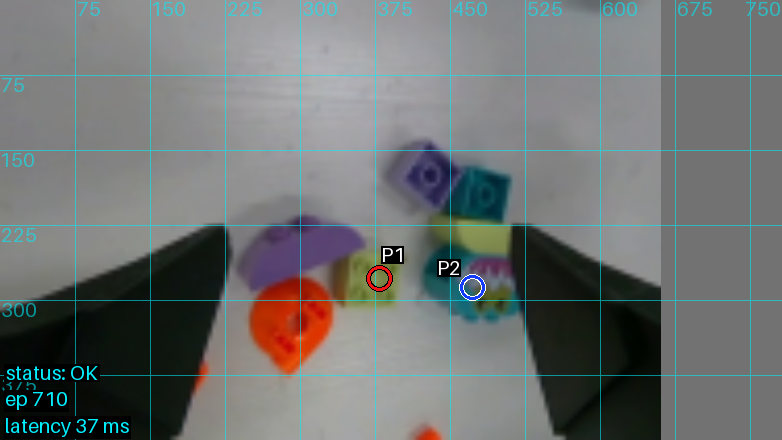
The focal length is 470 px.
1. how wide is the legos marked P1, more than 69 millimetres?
no
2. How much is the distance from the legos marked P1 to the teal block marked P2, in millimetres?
58 millimetres
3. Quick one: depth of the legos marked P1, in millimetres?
271 millimetres
